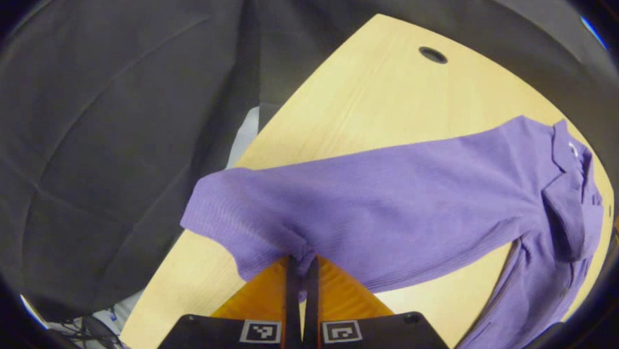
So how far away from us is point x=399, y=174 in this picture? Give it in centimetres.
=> 20.2
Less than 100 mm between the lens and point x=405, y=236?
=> No.
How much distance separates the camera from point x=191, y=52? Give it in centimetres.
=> 49.6
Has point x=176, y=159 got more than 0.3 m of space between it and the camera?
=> Yes.
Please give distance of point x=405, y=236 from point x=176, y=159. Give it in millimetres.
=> 724
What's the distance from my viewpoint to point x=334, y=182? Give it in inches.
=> 7.7
